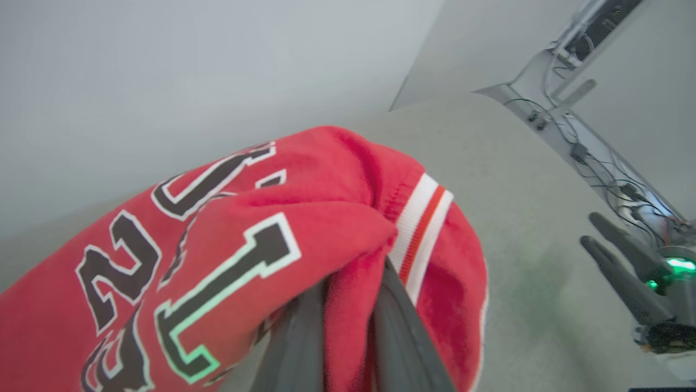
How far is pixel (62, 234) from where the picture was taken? 24.4 centimetres
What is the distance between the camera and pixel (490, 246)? 38.5 centimetres
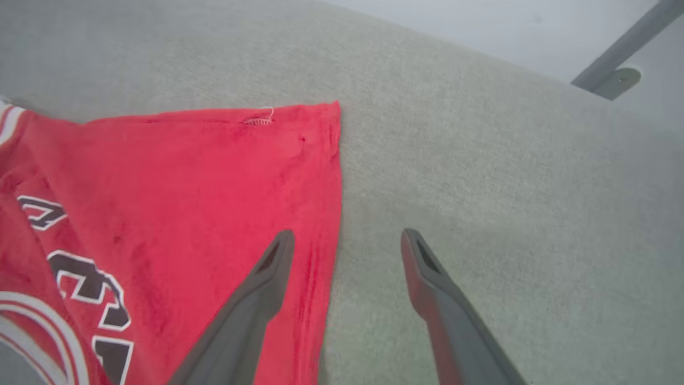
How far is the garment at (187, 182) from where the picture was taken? 21.8 centimetres
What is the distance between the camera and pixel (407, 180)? 23.1 centimetres
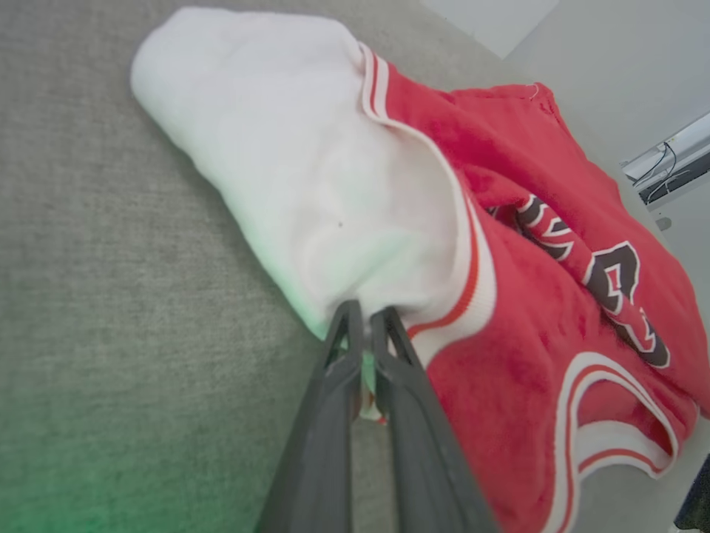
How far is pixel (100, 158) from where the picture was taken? 11.0 centimetres
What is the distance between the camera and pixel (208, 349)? 10.5 centimetres
